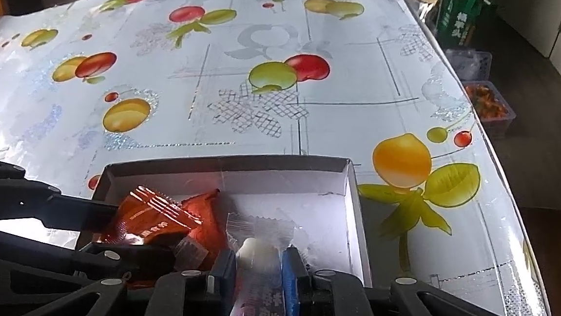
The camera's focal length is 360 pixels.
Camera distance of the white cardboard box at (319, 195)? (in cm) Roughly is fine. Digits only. 28
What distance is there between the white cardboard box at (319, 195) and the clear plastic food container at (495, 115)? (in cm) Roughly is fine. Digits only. 134
